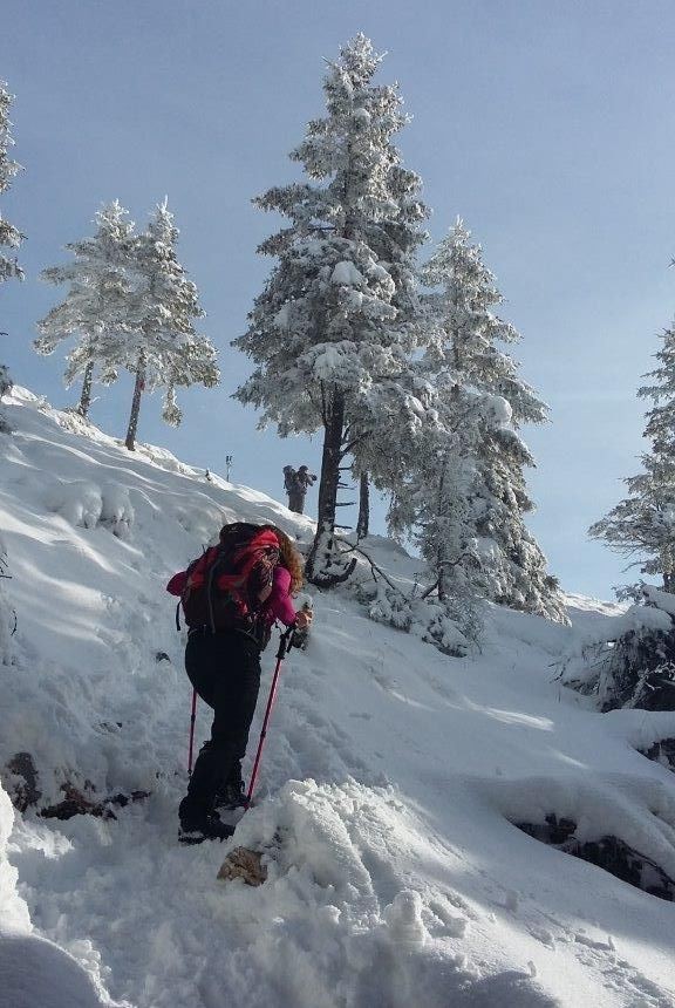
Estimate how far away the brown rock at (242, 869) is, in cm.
372.1
